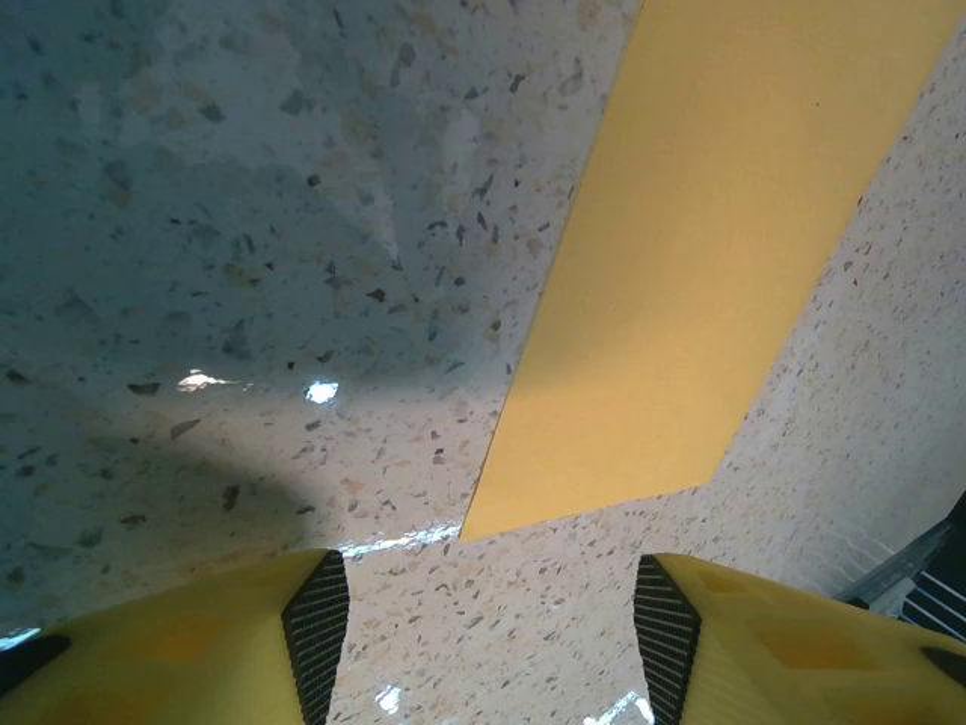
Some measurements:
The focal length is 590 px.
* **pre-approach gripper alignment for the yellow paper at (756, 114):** right by 5.0 centimetres; up by 6.4 centimetres
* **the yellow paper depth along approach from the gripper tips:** 5.4 centimetres
